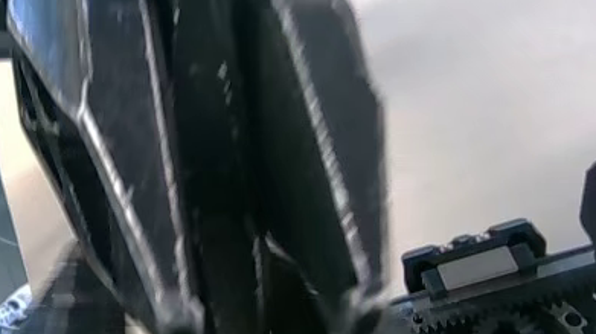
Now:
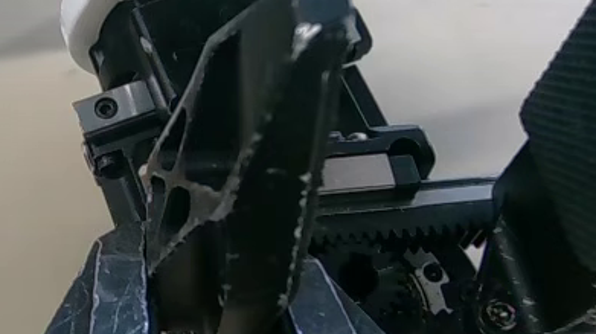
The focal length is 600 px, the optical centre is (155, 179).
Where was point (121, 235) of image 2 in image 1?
on the gripper
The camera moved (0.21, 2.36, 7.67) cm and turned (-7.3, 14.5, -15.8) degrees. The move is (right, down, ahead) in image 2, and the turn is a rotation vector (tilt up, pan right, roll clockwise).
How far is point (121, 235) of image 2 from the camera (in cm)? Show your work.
Same point in image 1: it moves with the camera, so can't triangulate
Depth ≈ 8.5 cm
